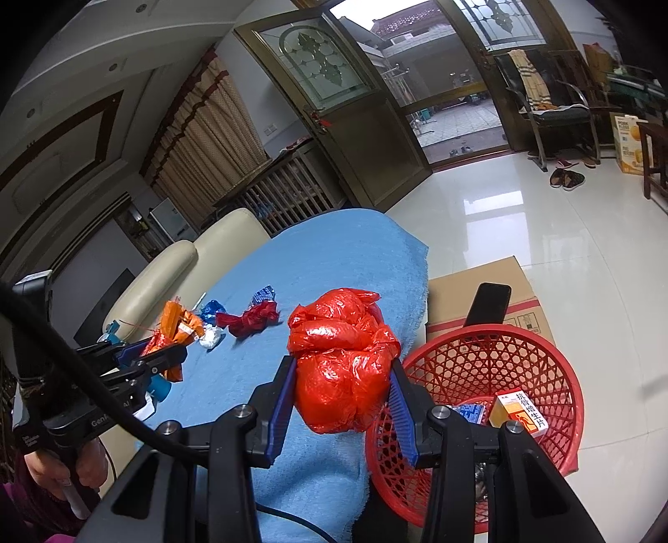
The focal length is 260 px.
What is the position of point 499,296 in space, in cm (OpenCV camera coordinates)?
(30.8, 0.5, 41.8)

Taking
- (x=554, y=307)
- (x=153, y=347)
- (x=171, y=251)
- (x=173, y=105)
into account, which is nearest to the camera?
(x=153, y=347)

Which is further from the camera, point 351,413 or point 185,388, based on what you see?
point 185,388

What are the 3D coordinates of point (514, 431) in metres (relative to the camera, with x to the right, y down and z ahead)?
(0.056, 0.044, 0.058)

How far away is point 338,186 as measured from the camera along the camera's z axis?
218.7 cm

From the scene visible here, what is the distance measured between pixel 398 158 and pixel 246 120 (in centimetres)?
182.7

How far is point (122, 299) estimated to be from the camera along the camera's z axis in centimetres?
70.0

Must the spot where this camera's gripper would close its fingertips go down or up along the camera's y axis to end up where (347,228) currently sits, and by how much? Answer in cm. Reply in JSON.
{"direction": "up", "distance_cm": 19.1}

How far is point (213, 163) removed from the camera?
291.7 centimetres

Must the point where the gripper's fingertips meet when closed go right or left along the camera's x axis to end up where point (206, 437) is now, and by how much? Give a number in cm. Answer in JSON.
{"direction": "left", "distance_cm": 4.3}

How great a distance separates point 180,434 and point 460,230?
156.7 centimetres

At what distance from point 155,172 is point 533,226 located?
202.65 inches

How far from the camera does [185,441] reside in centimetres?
6.1

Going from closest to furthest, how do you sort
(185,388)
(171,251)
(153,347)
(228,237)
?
1. (153,347)
2. (185,388)
3. (171,251)
4. (228,237)

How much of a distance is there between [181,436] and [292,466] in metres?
0.210

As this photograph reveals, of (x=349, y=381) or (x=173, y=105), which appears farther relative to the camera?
(x=173, y=105)

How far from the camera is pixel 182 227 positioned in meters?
3.877

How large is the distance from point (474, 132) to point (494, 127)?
26.3 cm

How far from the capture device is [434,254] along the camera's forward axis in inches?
52.35

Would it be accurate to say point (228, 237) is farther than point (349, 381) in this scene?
Yes

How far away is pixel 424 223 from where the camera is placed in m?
1.630

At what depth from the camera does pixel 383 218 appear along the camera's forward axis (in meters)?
0.536

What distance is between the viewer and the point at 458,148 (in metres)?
2.250

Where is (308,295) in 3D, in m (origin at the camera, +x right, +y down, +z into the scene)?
(-0.053, 0.003, 0.457)

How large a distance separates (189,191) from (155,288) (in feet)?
11.700

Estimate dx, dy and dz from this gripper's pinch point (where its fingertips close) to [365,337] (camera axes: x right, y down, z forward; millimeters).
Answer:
(12, -16, -12)

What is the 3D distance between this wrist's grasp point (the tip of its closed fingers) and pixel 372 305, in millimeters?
37
